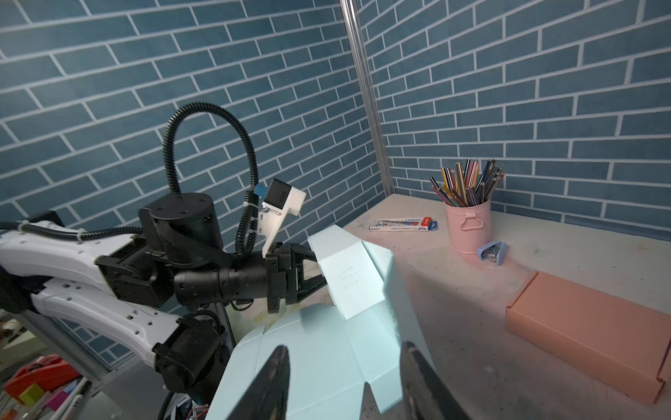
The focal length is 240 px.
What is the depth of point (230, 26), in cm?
60.1
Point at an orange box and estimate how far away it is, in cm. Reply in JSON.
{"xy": [611, 336], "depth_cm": 29.6}
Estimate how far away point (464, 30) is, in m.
0.55
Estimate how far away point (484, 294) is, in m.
0.45
